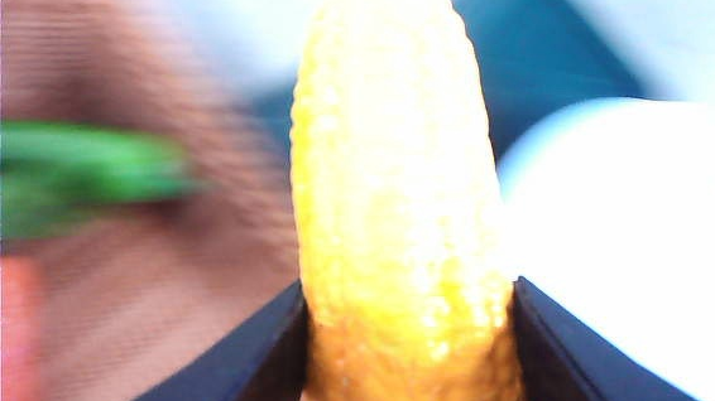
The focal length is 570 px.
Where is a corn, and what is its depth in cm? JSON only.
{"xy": [413, 366], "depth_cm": 9.2}
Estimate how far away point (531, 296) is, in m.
0.11
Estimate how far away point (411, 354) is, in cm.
9.2
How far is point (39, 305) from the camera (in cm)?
25.5
